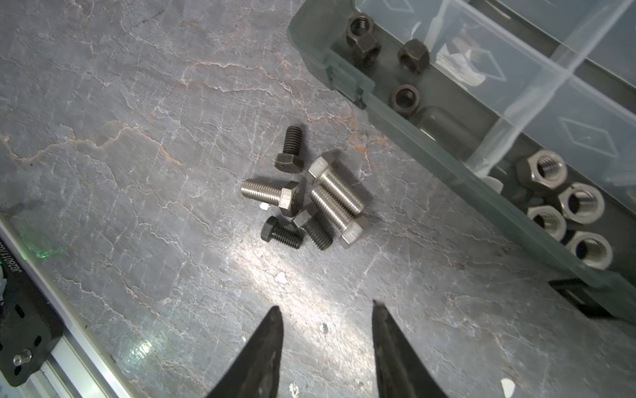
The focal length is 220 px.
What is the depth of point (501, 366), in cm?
15.8
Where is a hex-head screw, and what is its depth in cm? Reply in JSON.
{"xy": [288, 163], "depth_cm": 17.3}
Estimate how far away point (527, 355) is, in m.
0.156
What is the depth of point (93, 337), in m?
0.221
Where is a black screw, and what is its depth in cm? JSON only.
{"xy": [272, 231], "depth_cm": 18.0}
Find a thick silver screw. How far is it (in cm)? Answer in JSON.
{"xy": [352, 227], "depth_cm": 16.0}
